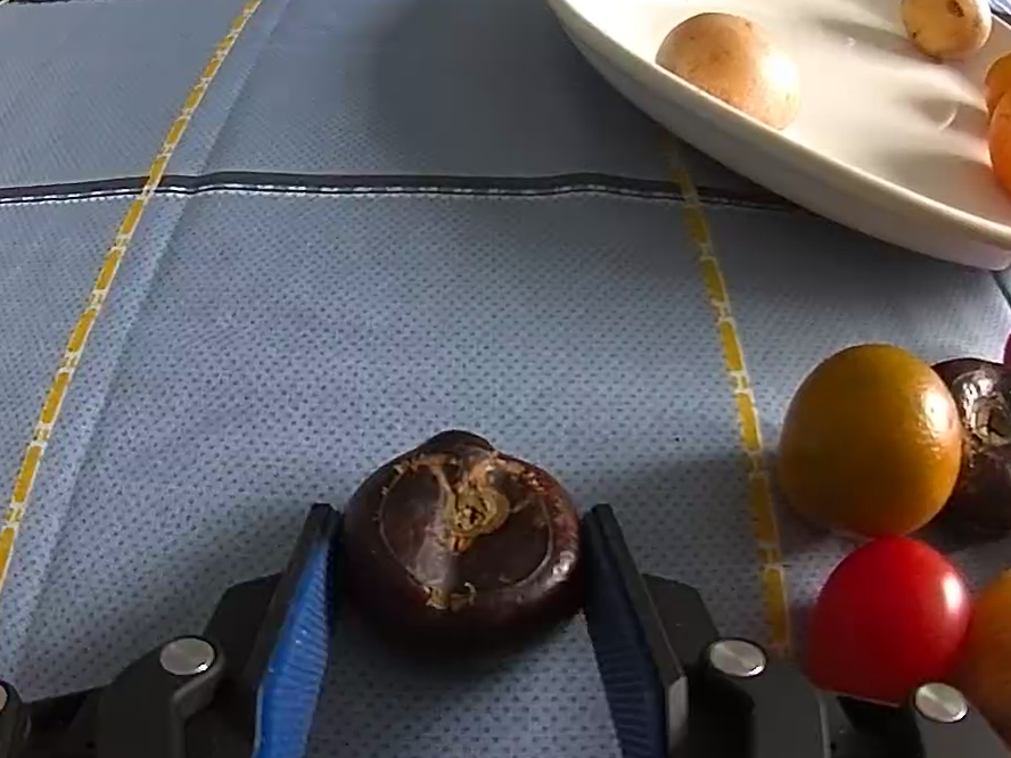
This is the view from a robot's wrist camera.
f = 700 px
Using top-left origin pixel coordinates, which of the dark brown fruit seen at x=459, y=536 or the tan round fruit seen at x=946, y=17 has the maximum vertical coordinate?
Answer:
The dark brown fruit
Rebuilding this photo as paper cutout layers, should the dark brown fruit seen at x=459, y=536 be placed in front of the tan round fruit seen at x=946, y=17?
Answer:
Yes
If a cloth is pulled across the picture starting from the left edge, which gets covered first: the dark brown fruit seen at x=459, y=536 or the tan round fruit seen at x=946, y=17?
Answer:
The dark brown fruit
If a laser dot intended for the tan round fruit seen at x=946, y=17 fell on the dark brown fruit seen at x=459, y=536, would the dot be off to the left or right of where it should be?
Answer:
Left
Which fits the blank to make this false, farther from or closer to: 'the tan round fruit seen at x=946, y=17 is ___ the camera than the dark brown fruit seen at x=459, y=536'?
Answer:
Closer to
